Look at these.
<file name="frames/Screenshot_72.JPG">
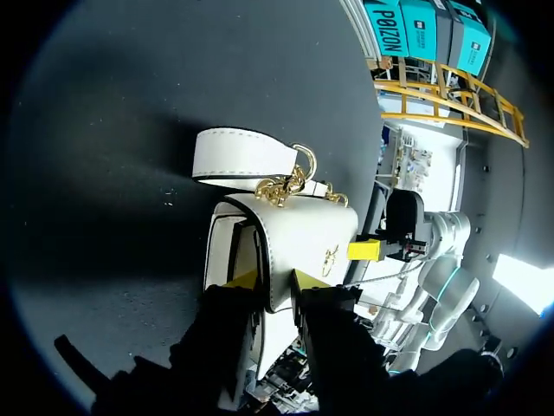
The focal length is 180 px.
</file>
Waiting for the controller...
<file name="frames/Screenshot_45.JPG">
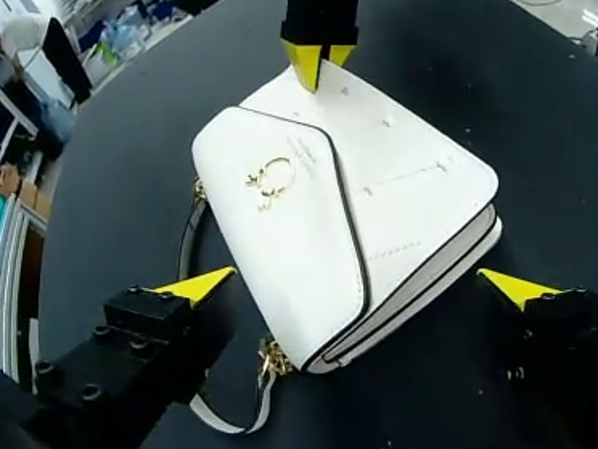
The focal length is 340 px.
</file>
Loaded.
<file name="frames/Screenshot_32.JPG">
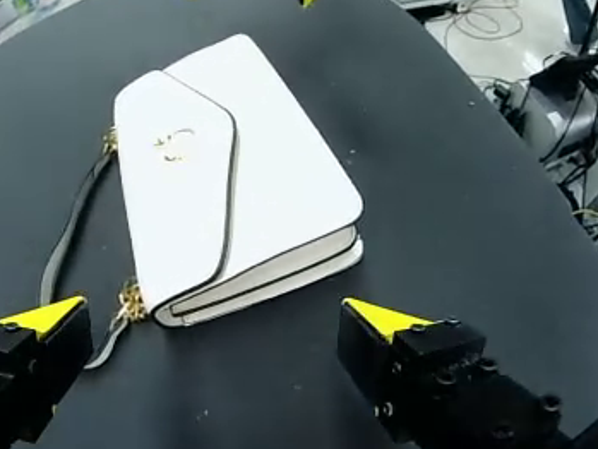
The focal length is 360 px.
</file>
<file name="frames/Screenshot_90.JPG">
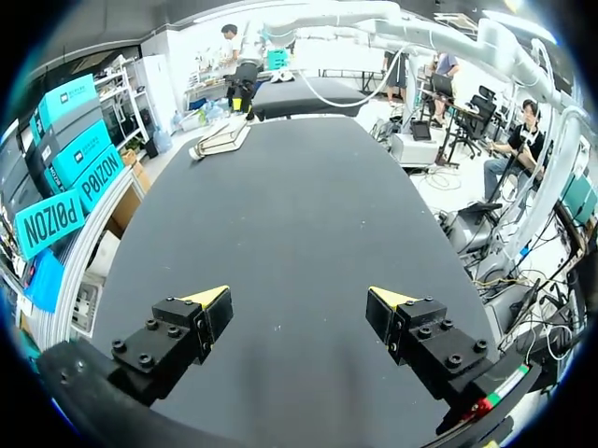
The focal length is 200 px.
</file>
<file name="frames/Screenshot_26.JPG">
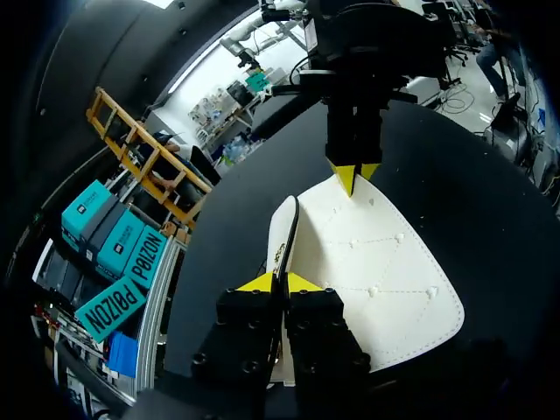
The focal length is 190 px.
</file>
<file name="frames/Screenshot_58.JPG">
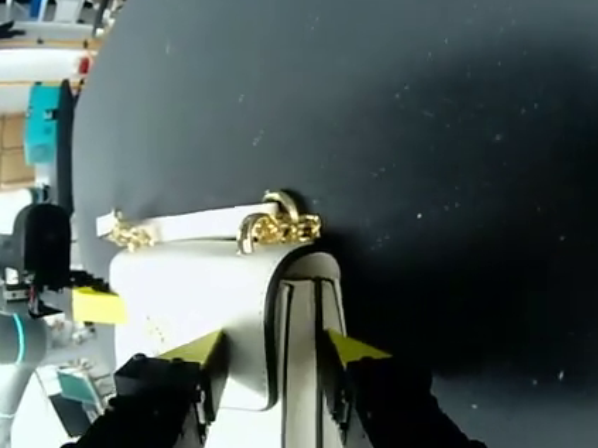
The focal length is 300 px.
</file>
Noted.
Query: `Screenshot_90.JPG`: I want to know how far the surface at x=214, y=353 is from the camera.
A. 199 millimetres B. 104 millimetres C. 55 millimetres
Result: A
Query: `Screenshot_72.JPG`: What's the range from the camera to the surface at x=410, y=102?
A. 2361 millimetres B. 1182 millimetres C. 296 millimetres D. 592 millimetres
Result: A
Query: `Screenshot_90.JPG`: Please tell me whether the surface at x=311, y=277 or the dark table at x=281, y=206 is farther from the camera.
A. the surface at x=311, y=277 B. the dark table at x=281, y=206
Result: B
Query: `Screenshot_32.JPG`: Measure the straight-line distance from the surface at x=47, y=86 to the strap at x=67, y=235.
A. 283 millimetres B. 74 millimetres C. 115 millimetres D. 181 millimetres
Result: A
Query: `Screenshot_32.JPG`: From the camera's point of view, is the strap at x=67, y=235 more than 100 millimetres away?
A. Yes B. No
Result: A
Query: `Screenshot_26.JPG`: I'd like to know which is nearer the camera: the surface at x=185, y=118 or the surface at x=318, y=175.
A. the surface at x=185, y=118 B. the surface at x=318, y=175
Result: B
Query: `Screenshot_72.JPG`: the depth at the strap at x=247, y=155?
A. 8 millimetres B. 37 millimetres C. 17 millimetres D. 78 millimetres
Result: D
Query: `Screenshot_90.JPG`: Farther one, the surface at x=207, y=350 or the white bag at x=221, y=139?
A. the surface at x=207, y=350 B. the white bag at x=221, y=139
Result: B
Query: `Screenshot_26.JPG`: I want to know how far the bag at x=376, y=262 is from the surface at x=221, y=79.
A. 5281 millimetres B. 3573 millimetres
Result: A
